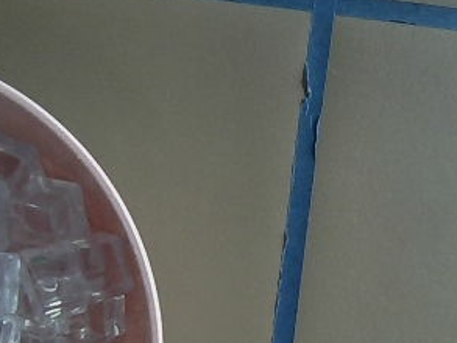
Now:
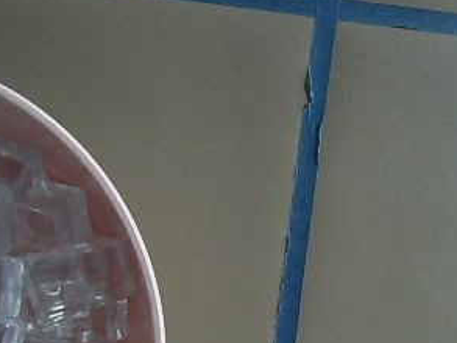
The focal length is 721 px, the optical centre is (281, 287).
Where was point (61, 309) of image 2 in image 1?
[58, 305]
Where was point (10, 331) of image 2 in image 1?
[7, 327]
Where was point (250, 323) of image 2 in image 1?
[248, 319]
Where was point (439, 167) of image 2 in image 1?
[437, 162]
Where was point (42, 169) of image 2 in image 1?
[39, 164]
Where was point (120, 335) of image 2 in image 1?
[118, 332]
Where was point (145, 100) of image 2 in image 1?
[142, 96]
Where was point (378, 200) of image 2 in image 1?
[376, 195]
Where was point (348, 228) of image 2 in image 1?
[346, 224]
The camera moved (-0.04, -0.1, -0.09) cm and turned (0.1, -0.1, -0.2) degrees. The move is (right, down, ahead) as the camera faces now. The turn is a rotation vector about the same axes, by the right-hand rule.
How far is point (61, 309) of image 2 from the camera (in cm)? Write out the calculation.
Same point in image 1: (58, 305)
Lens distortion: small
Corrected for the turn = (58, 305) rotated by (-0.1, 0.1, 0.2) degrees = (59, 305)
Shift in y = 305 - 309 = -4 px, too small to triangulate
Depth: about 28.1 cm
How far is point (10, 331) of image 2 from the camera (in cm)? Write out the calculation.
Same point in image 1: (7, 327)
Lens distortion: small
Corrected for the turn = (7, 327) rotated by (-0.1, 0.1, 0.2) degrees = (8, 327)
Shift in y = 327 - 331 = -4 px, too small to triangulate
Depth: about 27.9 cm
